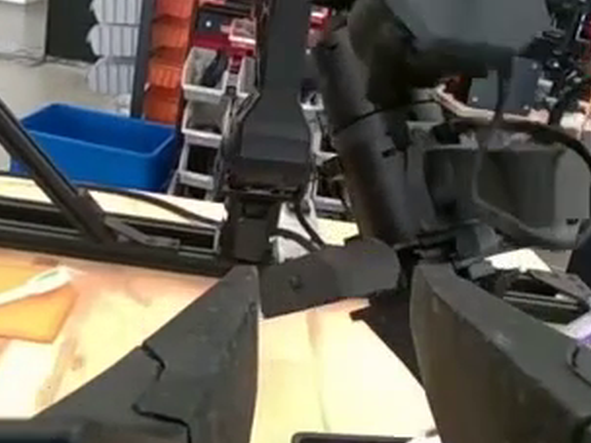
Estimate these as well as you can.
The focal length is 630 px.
Question: Of the spot at (432, 192) and the spot at (90, 244), which lies nearer to the camera? Use a full sentence.
Answer: For the spot at (432, 192) versus the spot at (90, 244), closer to the camera is the spot at (432, 192).

Question: Of the spot at (24, 252) and the spot at (225, 86), which lies nearer to the camera? Use a full sentence.
Answer: For the spot at (24, 252) versus the spot at (225, 86), closer to the camera is the spot at (24, 252).

Question: Of the spot at (371, 168) and the spot at (229, 203), which lies nearer to the camera? Use a full sentence.
Answer: For the spot at (371, 168) versus the spot at (229, 203), closer to the camera is the spot at (371, 168).

Question: how far away is the spot at (363, 428) from the camera in this shot
Use a full sentence.
Answer: The spot at (363, 428) lies at roughly 461 mm from the camera.

Question: Can you measure the spot at (225, 86) to the spot at (432, 192)? Use a full sentence.
Answer: distance from the spot at (225, 86) to the spot at (432, 192) is roughly 2069 mm

